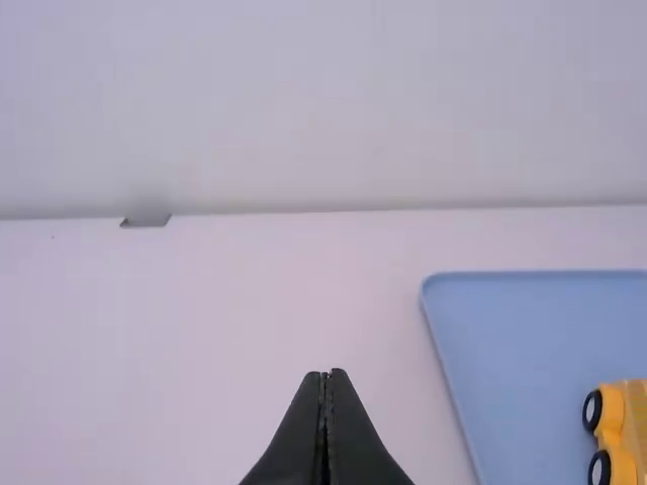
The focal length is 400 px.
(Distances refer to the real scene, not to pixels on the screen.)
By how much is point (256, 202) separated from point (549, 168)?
42.7 centimetres

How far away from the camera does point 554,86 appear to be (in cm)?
50.7

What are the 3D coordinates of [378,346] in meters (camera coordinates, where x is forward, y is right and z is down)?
(0.356, 0.048, 0.089)

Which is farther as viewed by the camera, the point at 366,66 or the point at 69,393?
the point at 366,66

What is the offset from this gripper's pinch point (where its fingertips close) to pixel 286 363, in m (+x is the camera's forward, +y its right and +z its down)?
(0.245, -0.033, 0.065)

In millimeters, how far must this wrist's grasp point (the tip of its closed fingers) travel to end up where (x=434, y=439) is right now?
225

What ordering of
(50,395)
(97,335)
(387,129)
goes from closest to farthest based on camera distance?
1. (50,395)
2. (97,335)
3. (387,129)

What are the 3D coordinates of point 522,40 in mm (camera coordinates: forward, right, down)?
(478, 240, -251)

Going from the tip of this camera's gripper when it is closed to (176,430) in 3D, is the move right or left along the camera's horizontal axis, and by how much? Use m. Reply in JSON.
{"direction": "left", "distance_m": 0.109}

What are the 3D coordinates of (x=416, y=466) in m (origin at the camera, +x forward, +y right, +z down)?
(0.265, 0.061, 0.148)

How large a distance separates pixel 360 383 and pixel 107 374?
21.2 cm

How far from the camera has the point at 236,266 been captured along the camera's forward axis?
461mm

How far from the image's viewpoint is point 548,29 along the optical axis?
18.59 inches

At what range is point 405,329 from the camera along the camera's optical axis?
0.372m

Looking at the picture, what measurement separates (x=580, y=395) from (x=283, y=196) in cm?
42.3

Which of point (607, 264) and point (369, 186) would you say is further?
point (369, 186)

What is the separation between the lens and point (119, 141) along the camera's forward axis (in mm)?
533

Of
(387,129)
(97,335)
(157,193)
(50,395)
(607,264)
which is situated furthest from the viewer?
(157,193)

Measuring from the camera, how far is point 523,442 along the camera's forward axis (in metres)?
0.277

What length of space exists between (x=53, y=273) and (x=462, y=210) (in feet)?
1.745

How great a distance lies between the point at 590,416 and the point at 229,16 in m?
0.522

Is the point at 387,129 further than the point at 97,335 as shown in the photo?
Yes

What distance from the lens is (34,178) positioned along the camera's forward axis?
557 millimetres

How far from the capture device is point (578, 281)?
0.427m

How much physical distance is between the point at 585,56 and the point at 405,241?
32.1 cm

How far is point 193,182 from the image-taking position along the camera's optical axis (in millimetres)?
567

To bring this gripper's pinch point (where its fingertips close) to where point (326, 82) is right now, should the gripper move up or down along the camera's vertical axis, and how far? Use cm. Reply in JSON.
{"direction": "up", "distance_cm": 24.3}
